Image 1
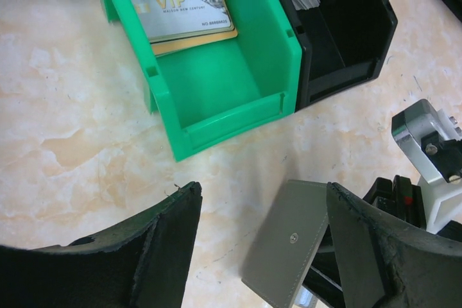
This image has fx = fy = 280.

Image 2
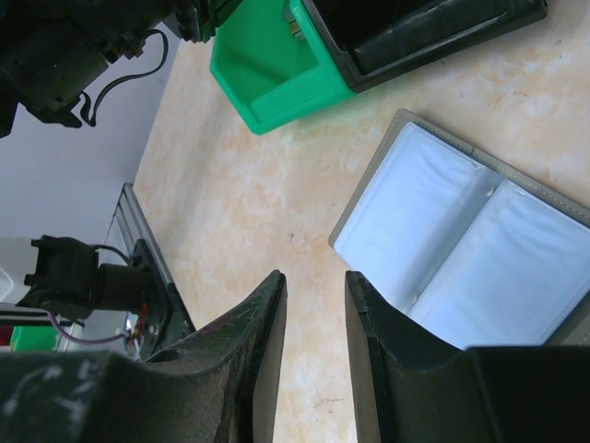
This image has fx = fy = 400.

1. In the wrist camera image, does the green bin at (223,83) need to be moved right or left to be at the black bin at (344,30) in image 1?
Right
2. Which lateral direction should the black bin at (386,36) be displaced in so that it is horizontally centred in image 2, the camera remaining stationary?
Left
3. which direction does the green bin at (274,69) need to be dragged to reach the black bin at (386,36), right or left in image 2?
Right
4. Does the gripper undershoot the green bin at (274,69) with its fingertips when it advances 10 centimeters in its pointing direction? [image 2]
Yep
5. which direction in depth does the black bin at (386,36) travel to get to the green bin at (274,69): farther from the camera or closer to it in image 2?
Farther
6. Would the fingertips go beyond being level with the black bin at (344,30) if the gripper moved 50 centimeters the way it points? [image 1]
Yep
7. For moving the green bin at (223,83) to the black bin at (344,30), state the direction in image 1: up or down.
Up
